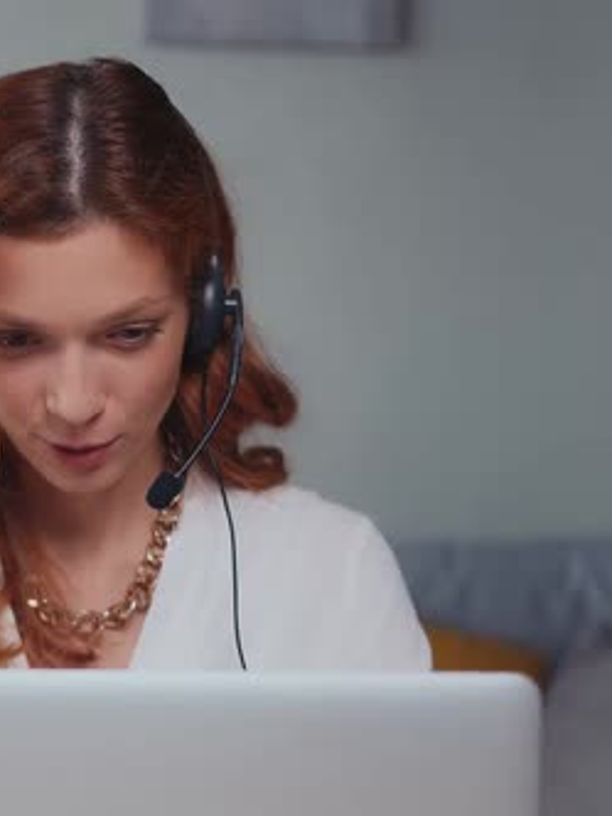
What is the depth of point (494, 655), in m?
2.545
